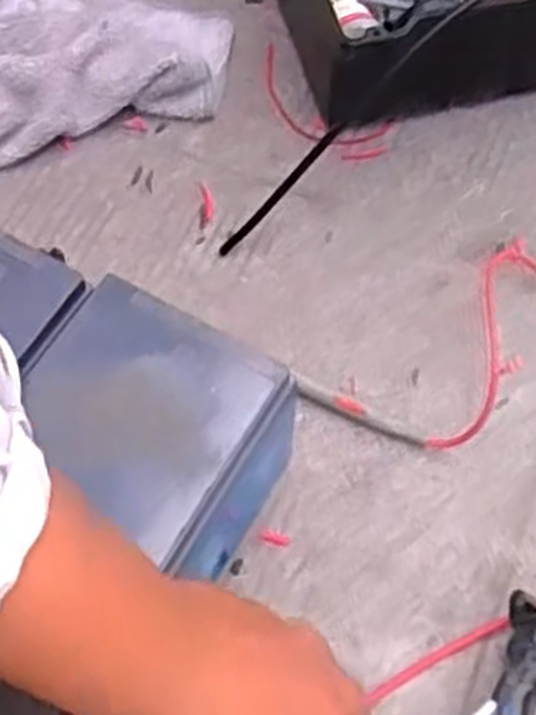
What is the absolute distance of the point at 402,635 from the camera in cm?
49.7

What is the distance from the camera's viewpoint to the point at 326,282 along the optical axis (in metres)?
0.585

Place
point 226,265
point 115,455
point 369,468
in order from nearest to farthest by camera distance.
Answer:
point 115,455 → point 369,468 → point 226,265

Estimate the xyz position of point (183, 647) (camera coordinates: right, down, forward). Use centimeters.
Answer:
(-2.4, 8.0, 30.3)

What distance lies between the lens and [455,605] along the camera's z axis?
0.503m

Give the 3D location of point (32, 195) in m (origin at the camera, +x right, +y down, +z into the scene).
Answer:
(-0.141, -0.097, 0.604)

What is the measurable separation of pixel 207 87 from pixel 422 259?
172 millimetres

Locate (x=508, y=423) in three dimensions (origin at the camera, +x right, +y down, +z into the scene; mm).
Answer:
(120, 32, 542)

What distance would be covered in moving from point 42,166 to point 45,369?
0.213 m

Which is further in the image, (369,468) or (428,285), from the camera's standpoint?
(428,285)

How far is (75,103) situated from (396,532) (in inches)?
12.10

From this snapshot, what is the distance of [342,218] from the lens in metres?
0.605

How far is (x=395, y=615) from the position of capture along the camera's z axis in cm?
50.1

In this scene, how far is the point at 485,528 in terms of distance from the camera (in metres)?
0.520

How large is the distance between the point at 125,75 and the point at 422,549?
0.321 metres

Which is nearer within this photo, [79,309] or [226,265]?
[79,309]

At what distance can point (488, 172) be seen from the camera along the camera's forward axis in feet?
2.022

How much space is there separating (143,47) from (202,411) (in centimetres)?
29.1

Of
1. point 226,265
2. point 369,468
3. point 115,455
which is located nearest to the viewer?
point 115,455

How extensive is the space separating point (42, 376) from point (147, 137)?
23.6 cm

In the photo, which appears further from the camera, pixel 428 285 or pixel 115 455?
pixel 428 285

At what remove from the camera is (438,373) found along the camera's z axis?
21.84 inches

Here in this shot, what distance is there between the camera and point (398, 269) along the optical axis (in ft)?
1.935
